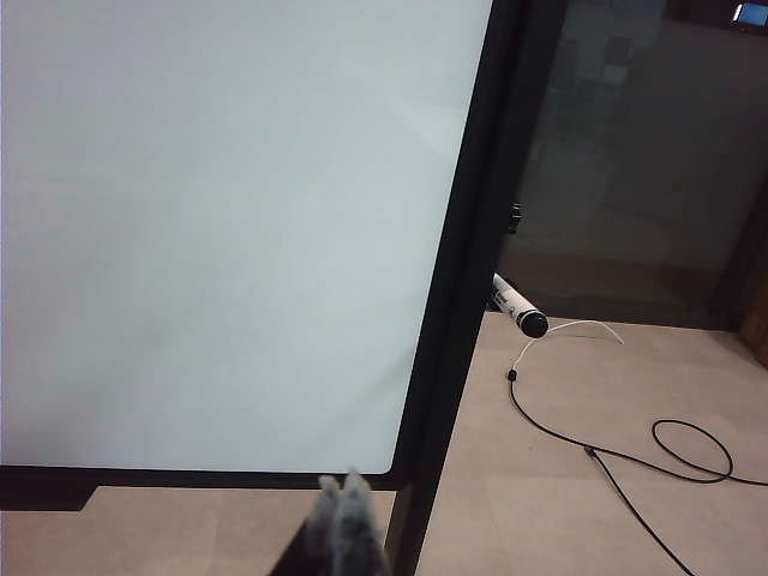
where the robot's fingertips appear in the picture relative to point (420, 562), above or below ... above
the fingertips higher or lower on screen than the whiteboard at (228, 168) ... lower
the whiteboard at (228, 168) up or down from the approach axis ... down
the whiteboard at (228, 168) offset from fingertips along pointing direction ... 0.25m
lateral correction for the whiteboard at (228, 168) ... left
